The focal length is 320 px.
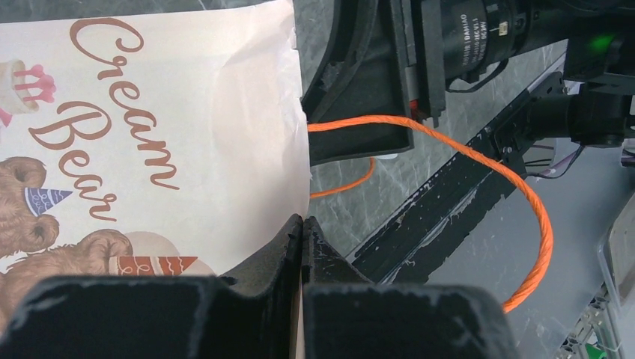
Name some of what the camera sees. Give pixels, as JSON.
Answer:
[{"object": "orange handle", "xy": [479, 161]}]

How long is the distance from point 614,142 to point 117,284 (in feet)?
1.793

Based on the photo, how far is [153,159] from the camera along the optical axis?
19.2 cm

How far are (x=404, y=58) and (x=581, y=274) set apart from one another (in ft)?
2.394

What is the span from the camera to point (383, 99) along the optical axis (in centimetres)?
19.6

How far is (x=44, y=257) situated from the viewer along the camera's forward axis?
0.620ft

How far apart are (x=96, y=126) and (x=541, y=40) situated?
273 millimetres

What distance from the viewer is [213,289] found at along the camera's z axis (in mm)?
35

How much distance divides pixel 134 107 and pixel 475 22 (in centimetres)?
20.0

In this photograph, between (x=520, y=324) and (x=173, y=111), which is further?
(x=520, y=324)

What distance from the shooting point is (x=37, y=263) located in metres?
0.188

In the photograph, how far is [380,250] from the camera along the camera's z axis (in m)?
0.408

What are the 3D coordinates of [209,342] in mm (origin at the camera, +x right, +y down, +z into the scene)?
(-11, 17, 34)

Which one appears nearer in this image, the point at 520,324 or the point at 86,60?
the point at 86,60

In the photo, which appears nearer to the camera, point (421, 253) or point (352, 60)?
point (352, 60)

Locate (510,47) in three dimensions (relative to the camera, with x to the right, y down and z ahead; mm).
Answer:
(118, -82, 194)

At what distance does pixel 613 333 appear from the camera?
73.6 cm

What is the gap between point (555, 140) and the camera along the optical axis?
0.552 meters
